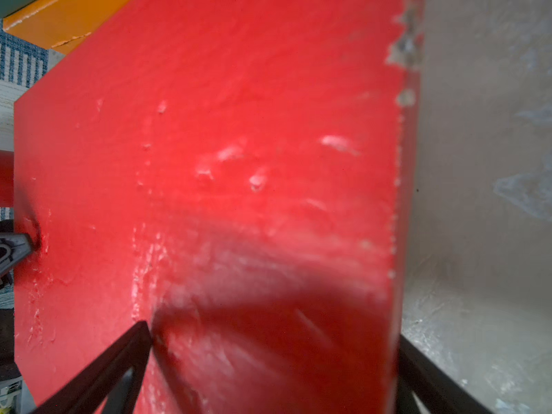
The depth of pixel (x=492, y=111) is 14.4 centimetres.
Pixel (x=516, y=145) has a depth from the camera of 13.9 centimetres.
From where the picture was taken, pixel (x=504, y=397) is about 14.2 centimetres away.
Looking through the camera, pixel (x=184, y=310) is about 9.0 centimetres away.
